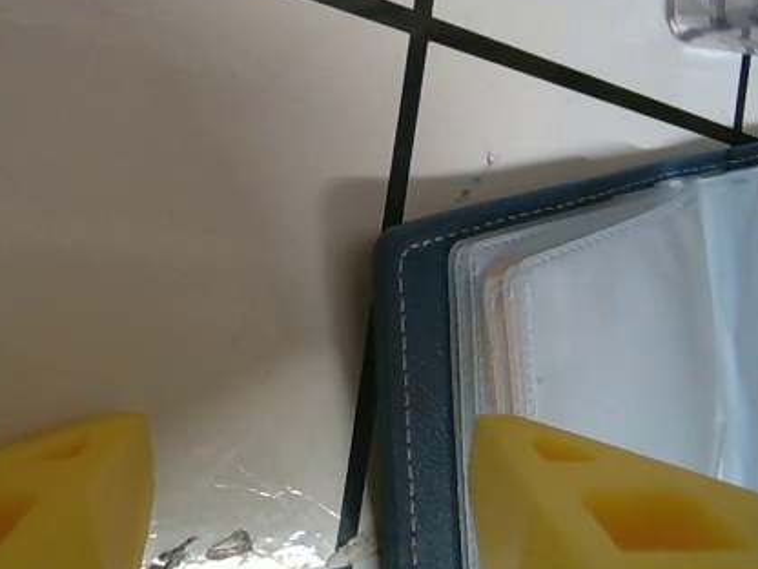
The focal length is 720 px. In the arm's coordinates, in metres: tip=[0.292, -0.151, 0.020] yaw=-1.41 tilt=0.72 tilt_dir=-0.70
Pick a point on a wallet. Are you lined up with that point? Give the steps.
Wallet: at (675, 309)
Spot straight below the gripper: (262, 420)
Error right in the picture ≈ 0.082 m
Error up in the picture ≈ 0.009 m
Picture right, in the arm's axes = (cos(yaw), sin(yaw)) = (cos(-1.41), sin(-1.41)) = (0.160, -0.987)
Picture up, in the arm's axes = (-sin(yaw), cos(yaw)) = (0.987, 0.160)
Move = error right * picture right + error up * picture up = 0.082 * (0.160, -0.987) + 0.009 * (0.987, 0.160) = (0.022, -0.079) m
Goal = tip + move = (0.292, -0.151) + (0.022, -0.079) = (0.314, -0.230) m
Length of the move = sqrt(0.022^2 + (-0.079)^2) = 0.082 m
Lined up (within 0.02 m)? 0.082 >= 0.02, so no
